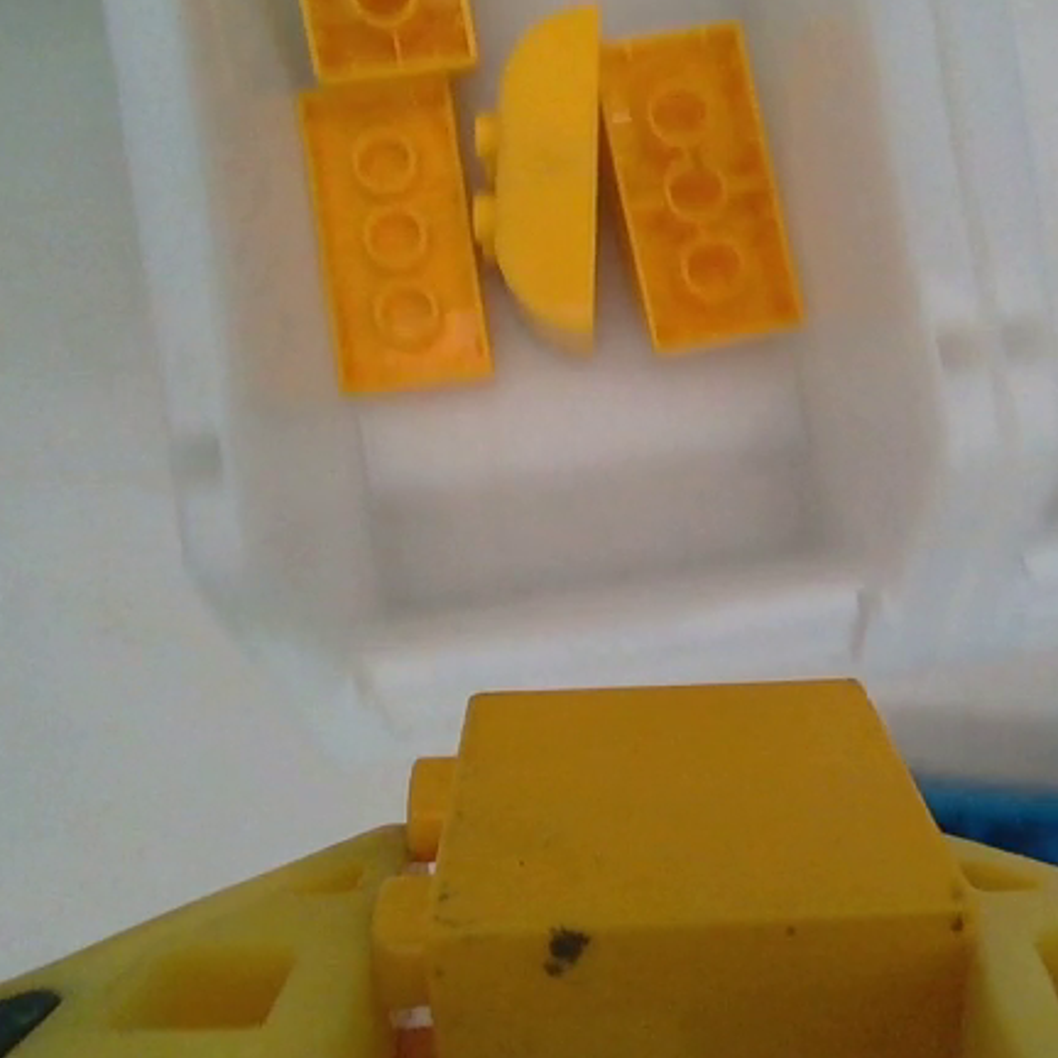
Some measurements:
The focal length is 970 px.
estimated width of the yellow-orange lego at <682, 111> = 3 centimetres.
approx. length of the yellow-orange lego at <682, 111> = 6 centimetres.
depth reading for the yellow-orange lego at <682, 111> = 20 centimetres.
